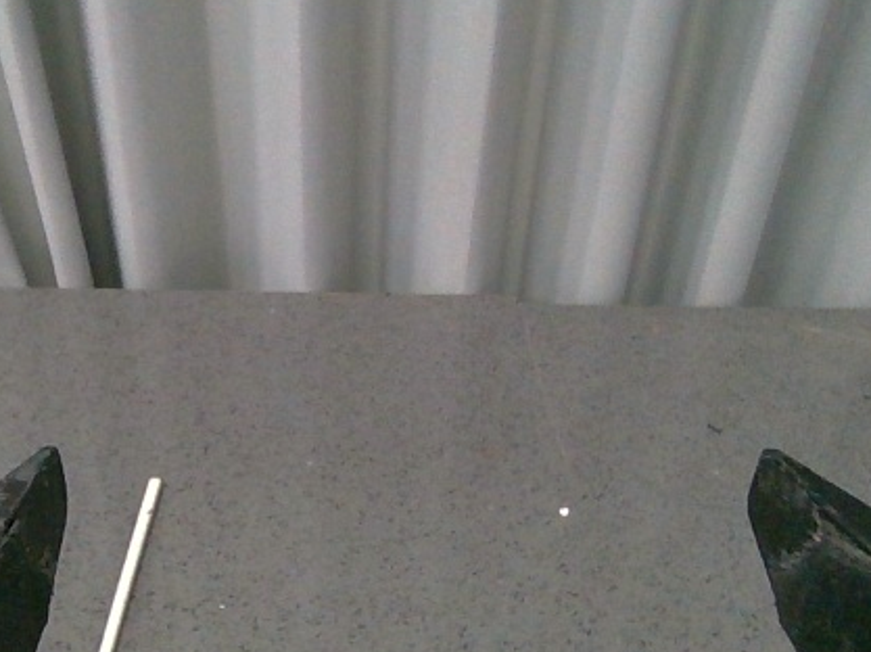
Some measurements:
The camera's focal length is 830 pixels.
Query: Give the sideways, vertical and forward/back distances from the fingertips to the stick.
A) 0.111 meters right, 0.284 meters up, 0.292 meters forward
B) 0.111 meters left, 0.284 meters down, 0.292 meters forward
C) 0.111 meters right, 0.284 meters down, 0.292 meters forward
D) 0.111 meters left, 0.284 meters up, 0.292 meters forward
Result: B
